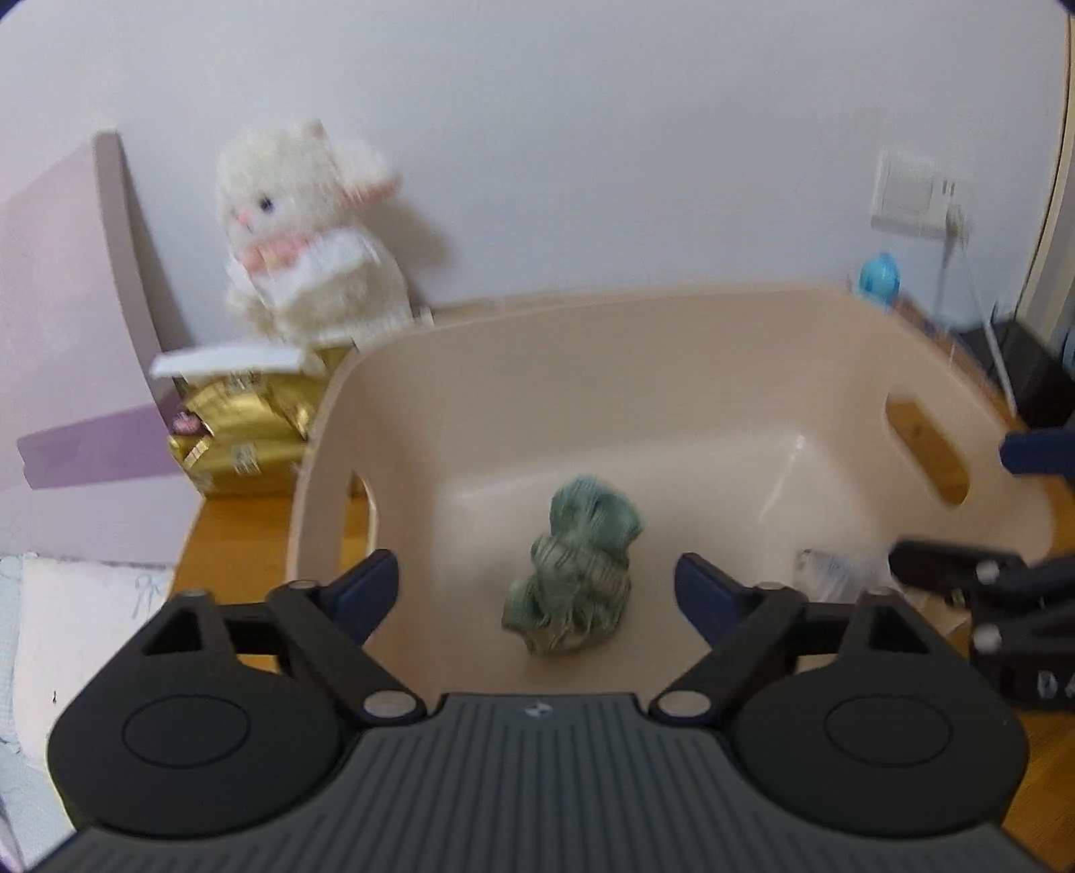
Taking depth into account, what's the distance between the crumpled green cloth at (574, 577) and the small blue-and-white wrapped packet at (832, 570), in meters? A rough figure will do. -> 0.14 m
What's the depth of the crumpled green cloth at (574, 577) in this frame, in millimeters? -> 209 mm
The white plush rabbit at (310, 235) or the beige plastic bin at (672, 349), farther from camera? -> the white plush rabbit
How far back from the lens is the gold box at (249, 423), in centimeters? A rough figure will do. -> 30 cm
